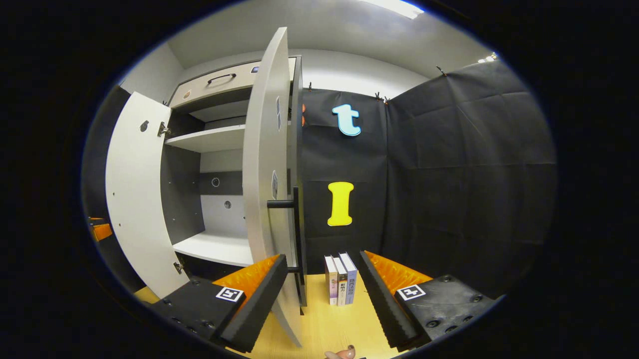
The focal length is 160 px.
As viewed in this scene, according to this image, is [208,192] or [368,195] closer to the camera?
[208,192]

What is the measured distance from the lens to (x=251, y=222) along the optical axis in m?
0.128

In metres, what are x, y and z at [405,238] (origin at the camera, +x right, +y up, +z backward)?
(0.547, -0.400, -0.866)

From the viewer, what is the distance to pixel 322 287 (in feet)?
2.106

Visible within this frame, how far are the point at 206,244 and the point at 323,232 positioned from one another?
678 millimetres

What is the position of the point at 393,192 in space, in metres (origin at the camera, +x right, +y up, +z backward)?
(0.491, -0.072, -0.990)

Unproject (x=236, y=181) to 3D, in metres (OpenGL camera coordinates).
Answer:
(-0.365, 0.010, -0.625)

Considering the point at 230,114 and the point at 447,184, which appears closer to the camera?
the point at 230,114

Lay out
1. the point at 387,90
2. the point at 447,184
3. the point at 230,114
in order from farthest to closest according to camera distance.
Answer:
the point at 387,90 → the point at 447,184 → the point at 230,114

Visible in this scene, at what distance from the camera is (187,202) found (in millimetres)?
507

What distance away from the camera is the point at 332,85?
1025 mm

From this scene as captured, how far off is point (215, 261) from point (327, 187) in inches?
29.26

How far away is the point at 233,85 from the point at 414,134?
990 mm

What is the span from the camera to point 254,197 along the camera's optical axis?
128mm

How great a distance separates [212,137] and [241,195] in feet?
1.014

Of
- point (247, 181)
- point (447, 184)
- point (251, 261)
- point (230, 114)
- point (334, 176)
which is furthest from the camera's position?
point (334, 176)

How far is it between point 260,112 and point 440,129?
954 millimetres

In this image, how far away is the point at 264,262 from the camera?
121 mm

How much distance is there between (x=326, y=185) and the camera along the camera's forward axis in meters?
0.957

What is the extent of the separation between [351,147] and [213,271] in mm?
1136

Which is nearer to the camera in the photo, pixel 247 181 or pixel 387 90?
pixel 247 181

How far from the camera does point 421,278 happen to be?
0.248ft

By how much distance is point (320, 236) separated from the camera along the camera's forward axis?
94.9 cm
